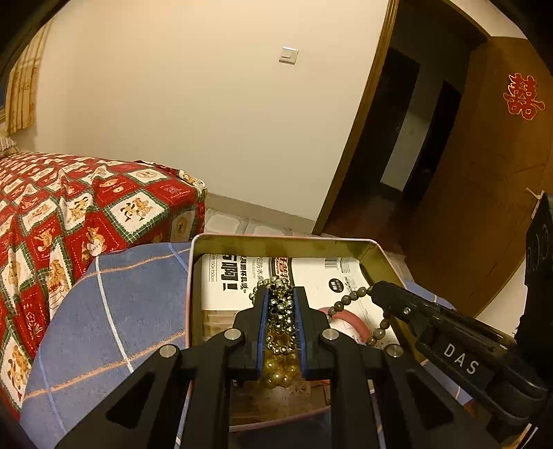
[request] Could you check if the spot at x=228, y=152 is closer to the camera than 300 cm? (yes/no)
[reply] Yes.
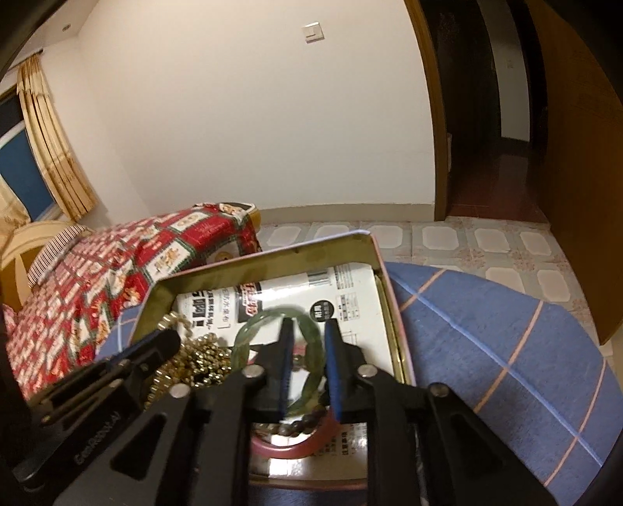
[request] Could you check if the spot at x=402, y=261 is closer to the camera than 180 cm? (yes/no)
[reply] Yes.
